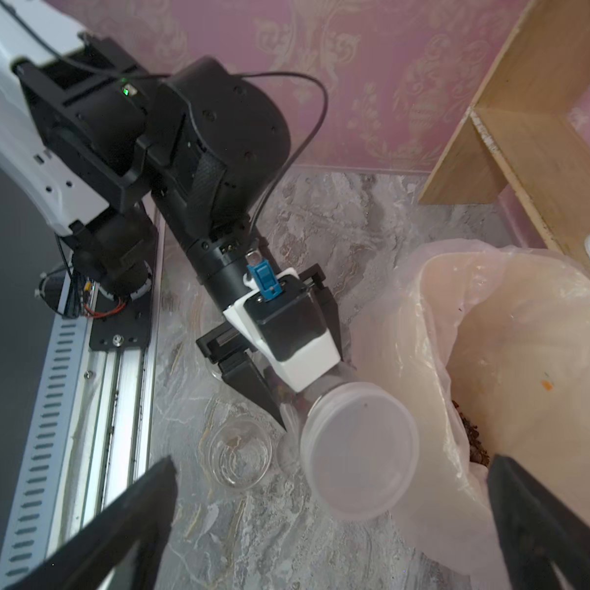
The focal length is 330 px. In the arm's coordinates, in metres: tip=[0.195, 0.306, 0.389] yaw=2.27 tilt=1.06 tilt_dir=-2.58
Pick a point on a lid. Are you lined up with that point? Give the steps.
Lid: at (360, 431)
Spot straight below the gripper: (257, 510)
Offset right in the image ≈ 0.023 m
Offset up in the image ≈ 0.021 m
Image right, in the arm's axes = (cos(yaw), sin(yaw)) = (cos(2.27), sin(2.27)) = (-0.644, 0.765)
Image up, in the arm's axes = (-sin(yaw), cos(yaw)) = (-0.765, -0.644)
Move = offset right × image right + offset up × image up = 0.023 × (-0.644, 0.765) + 0.021 × (-0.765, -0.644) = (-0.031, 0.004) m
Goal = tip + move = (0.195, 0.306) + (-0.031, 0.004) = (0.164, 0.310) m
Distance to move = √((-0.031)² + 0.004²) = 0.031 m
Lined up (within 0.02 m)? 0.031 ≥ 0.02, so no
